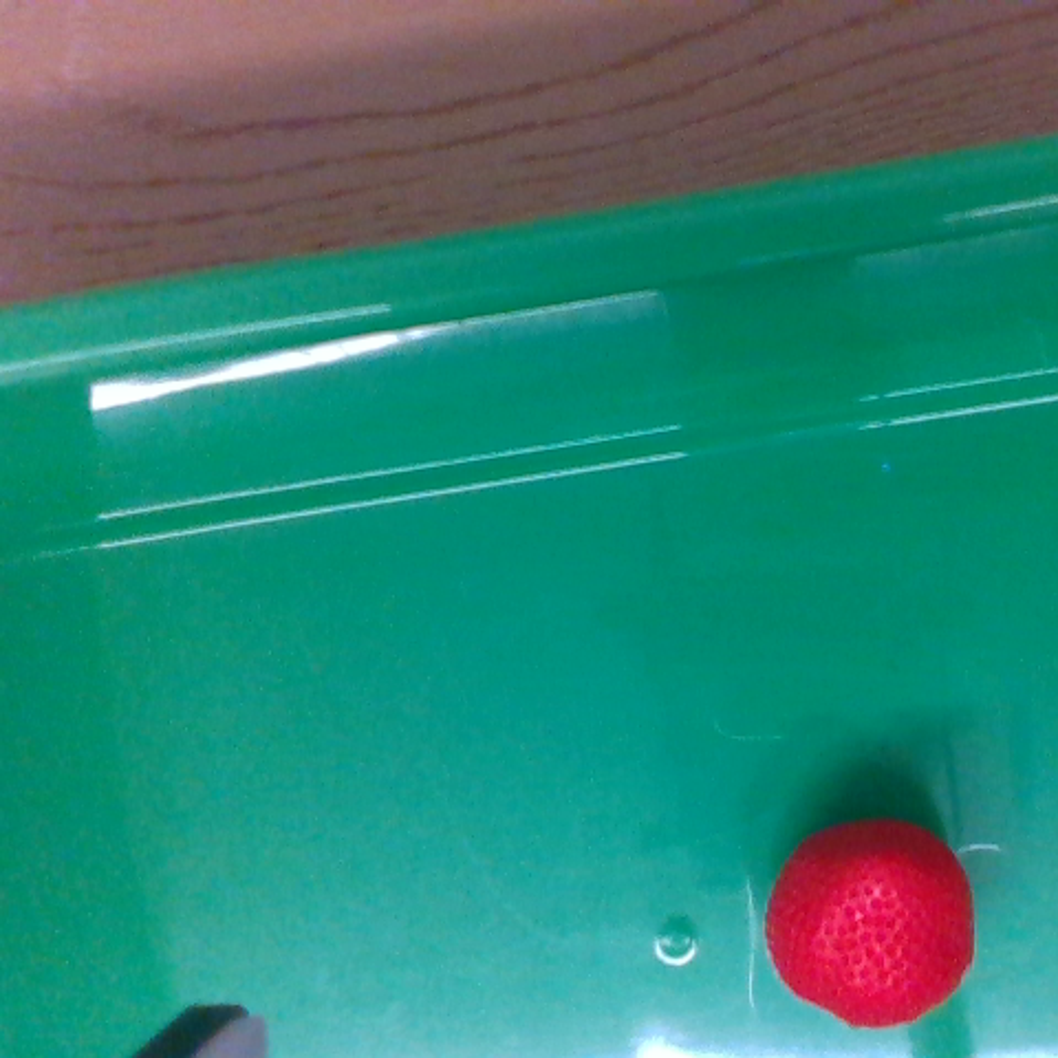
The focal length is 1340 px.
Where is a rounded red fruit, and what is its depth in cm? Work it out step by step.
Location: (869, 924)
Edge pixels: (765, 923), (973, 923)
Size in the image = 973 - 765 = 208 px
Actual size ≈ 5.0 cm
Distance from the camera = focal length × actual size / size in the image = 1340 × 5.0 / 208 = 32.2 cm
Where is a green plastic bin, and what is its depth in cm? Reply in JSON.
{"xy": [472, 589], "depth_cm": 35.8}
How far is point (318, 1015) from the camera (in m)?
0.370
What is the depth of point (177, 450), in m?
0.340
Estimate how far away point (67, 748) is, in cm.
36.6
